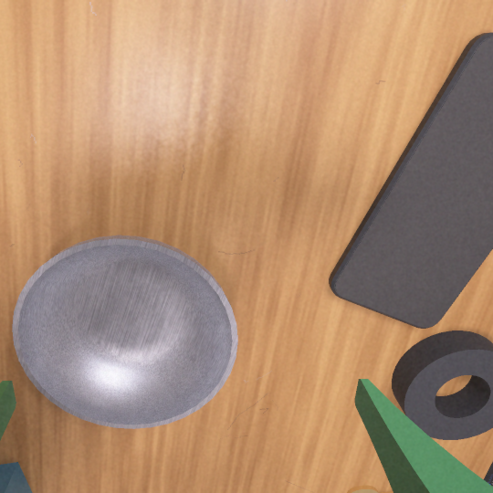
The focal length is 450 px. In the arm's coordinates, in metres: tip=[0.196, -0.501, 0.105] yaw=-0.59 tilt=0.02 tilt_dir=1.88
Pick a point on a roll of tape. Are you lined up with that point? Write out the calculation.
Roll of tape: pixel (463, 404)
Spot straight below the gripper: (189, 261)
Gap right in the image ≈ 0.169 m
Gap up in the image ≈ -0.108 m
Image right, in the arm's axes = (cos(yaw), sin(yaw)) = (cos(-0.59), sin(-0.59)) = (0.831, -0.556)
Image up, in the arm's axes = (-sin(yaw), cos(yaw)) = (0.556, 0.831)
Move = gap right × image right + gap up × image up = 0.169 × (0.831, -0.556) + (-0.108) × (0.556, 0.831) = (0.080, -0.184) m
Goal = tip + move = (0.196, -0.501) + (0.080, -0.184) = (0.276, -0.685) m
Length of the move = √(0.080² + (-0.184)²) = 0.201 m
Lined up (within 0.02 m)? 0.201 ≥ 0.02, so no
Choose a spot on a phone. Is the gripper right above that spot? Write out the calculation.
Phone: pixel (443, 194)
Spot straight below the gripper: (189, 261)
Gap right in the image ≈ 0.129 m
Gap up in the image ≈ 0.025 m
Image right, in the arm's axes = (cos(yaw), sin(yaw)) = (cos(-0.59), sin(-0.59)) = (0.831, -0.556)
Image up, in the arm's axes = (-sin(yaw), cos(yaw)) = (0.556, 0.831)
Move = gap right × image right + gap up × image up = 0.129 × (0.831, -0.556) + 0.025 × (0.556, 0.831) = (0.121, -0.051) m
Goal = tip + move = (0.196, -0.501) + (0.121, -0.051) = (0.317, -0.552) m
Length of the move = √(0.121² + (-0.051)²) = 0.131 m
Lined up (within 0.02 m)? 0.131 ≥ 0.02, so no
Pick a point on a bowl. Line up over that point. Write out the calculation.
Bowl: pixel (125, 332)
Spot straight below the gripper: (189, 261)
Gap right in the image ≈ -0.038 m
Gap up in the image ≈ -0.062 m
Image right, in the arm's axes = (cos(yaw), sin(yaw)) = (cos(-0.59), sin(-0.59)) = (0.831, -0.556)
Image up, in the arm's axes = (-sin(yaw), cos(yaw)) = (0.556, 0.831)
Move = gap right × image right + gap up × image up = -0.038 × (0.831, -0.556) + (-0.062) × (0.556, 0.831) = (-0.066, -0.030) m
Goal = tip + move = (0.196, -0.501) + (-0.066, -0.030) = (0.130, -0.531) m
Length of the move = √((-0.066)² + (-0.030)²) = 0.072 m
Lined up already (within 0.02 m)? 0.072 ≥ 0.02, so no
